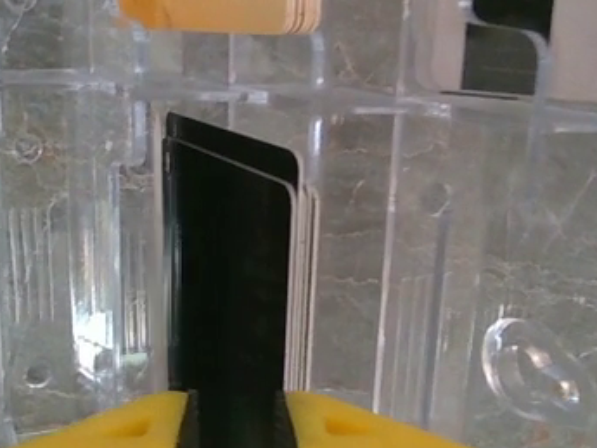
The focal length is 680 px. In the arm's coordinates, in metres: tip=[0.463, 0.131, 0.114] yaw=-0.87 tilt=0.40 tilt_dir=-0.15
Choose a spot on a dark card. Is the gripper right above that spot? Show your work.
Dark card: pixel (231, 277)
Going straight down, the gripper lands at: (158, 281)
Error right in the picture ≈ 0.009 m
Error up in the picture ≈ 0.008 m
Picture right, in the arm's axes = (cos(yaw), sin(yaw)) = (cos(-0.87), sin(-0.87)) = (0.645, -0.764)
Picture up, in the arm's axes = (-sin(yaw), cos(yaw)) = (0.764, 0.645)
Move = error right × picture right + error up × picture up = 0.009 × (0.645, -0.764) + 0.008 × (0.764, 0.645) = (0.012, -0.002) m
Goal = tip + move = (0.463, 0.131) + (0.012, -0.002) = (0.475, 0.129) m
Distance to move = √(0.012² + (-0.002)²) = 0.012 m
Lined up (within 0.02 m)? 0.012 < 0.02, so yes
